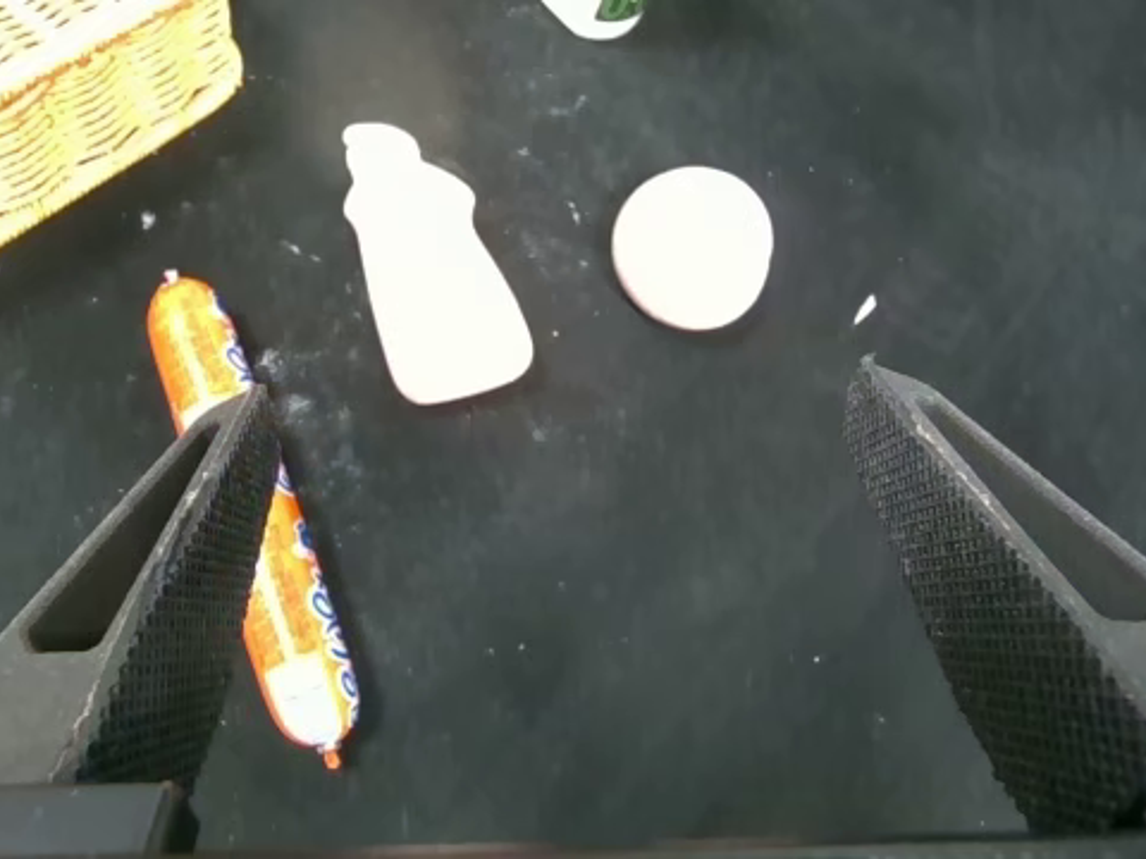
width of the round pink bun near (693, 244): 6.7 cm
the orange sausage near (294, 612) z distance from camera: 24.0 cm
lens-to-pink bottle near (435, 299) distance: 28.7 cm
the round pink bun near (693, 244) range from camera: 31.8 cm
